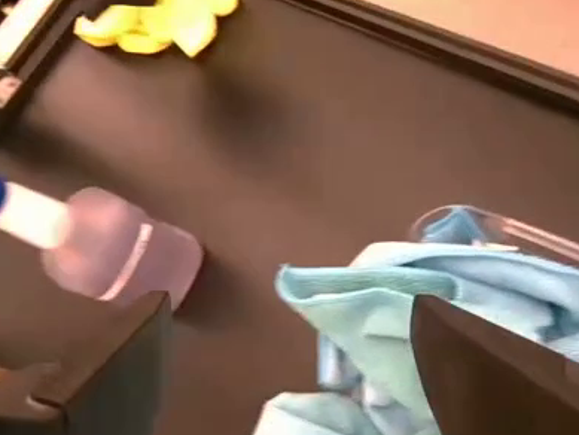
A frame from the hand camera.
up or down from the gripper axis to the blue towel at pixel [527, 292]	down
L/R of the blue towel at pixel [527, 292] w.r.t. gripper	right
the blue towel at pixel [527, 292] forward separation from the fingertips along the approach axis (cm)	14.9
